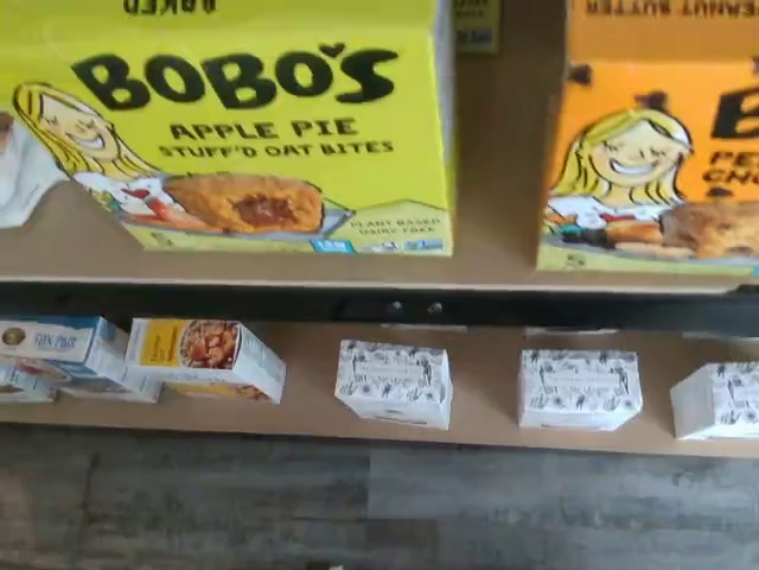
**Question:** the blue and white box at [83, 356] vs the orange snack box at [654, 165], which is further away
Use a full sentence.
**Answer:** In terms of distance to the camera, between the blue and white box at [83, 356] and the orange snack box at [654, 165] the larger belongs to the blue and white box.

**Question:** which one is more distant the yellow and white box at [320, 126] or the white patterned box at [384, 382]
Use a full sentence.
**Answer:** Between the yellow and white box at [320, 126] and the white patterned box at [384, 382], the object deeper in the scene is the white patterned box.

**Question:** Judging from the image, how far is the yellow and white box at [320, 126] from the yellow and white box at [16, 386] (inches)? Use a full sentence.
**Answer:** Measured point to point, the yellow and white box at [320, 126] and the yellow and white box at [16, 386] are 32.7 inches apart.

